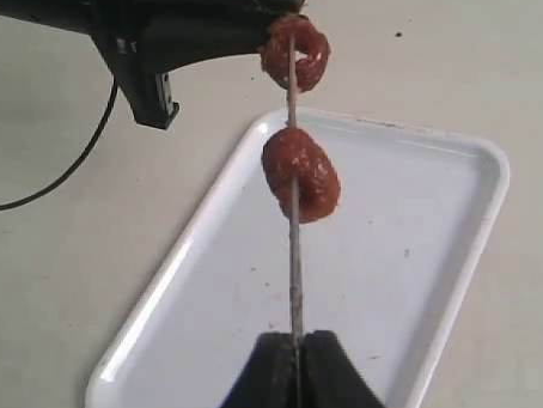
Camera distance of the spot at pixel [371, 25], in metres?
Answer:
0.475 m
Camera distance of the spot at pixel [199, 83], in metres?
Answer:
0.514 m
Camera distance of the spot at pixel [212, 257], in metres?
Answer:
0.403 m
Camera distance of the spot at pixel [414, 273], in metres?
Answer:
0.342 m
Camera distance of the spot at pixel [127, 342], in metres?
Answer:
0.385 m
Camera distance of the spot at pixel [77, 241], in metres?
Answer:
0.460 m
